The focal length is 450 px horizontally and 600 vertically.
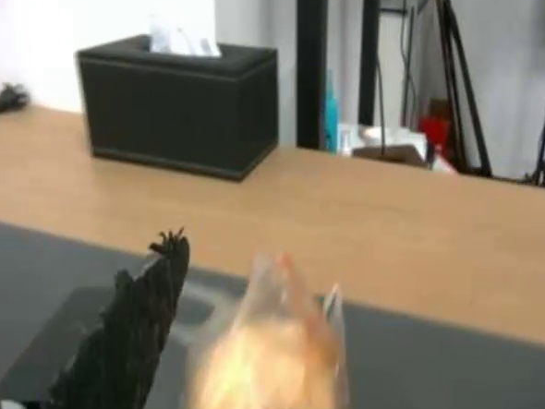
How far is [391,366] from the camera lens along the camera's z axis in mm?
288

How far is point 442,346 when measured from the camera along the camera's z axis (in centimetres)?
29.8

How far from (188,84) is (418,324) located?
0.326 metres

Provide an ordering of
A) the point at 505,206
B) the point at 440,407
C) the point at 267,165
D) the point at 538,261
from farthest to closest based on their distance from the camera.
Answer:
the point at 267,165 > the point at 505,206 > the point at 538,261 > the point at 440,407

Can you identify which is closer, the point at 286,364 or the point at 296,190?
the point at 286,364

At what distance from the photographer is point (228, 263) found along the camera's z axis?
395 millimetres

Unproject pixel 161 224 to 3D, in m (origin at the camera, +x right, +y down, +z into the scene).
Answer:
(-0.105, 0.016, 0.456)

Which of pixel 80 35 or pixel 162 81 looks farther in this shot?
pixel 80 35

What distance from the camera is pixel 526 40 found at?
237.5 centimetres

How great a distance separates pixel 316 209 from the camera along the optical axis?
0.473 metres

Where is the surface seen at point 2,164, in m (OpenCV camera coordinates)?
(-0.314, -0.033, 0.585)

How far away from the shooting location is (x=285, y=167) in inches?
22.14

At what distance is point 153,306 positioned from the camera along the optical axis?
11.1 cm

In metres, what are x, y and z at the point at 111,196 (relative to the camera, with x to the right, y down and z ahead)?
(-0.168, -0.005, 0.509)

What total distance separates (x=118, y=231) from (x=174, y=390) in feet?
0.641

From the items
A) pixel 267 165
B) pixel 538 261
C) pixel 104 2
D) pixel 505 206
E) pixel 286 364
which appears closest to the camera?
pixel 286 364

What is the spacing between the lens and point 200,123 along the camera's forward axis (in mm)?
528

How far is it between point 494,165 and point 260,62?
8.187 feet

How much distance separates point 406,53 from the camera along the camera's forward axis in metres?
1.640

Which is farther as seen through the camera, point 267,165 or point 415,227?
point 267,165

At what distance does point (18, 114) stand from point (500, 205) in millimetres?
689

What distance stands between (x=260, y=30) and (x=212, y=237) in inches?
16.37

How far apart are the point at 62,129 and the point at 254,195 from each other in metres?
0.331
